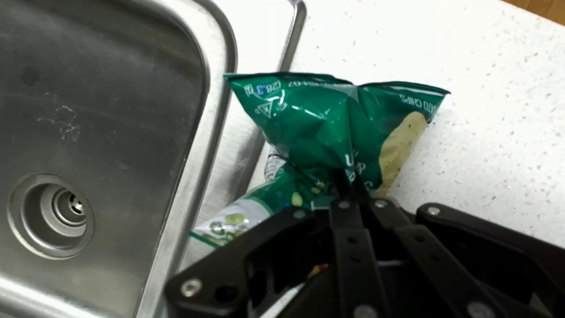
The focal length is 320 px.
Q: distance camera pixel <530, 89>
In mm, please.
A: 210 millimetres.
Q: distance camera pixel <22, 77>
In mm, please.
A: 369 millimetres.
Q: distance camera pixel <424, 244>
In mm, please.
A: 93 millimetres.
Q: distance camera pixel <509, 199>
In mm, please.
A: 228 millimetres.
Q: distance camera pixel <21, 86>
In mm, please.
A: 371 millimetres.
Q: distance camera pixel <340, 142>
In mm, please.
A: 144 millimetres.
